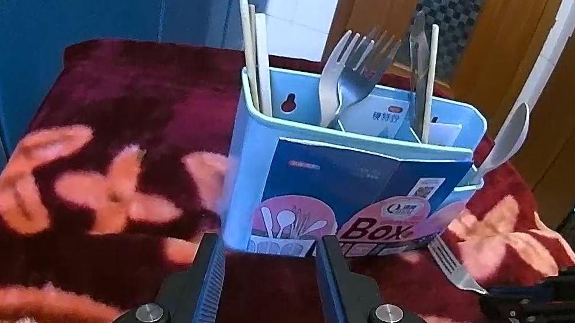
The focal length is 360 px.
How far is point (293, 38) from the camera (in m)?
1.540
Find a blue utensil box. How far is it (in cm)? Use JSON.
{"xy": [364, 183], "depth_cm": 19.5}
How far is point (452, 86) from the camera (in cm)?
138.7
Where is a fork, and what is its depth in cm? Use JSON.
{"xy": [370, 61], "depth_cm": 22.1}
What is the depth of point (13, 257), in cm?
19.1
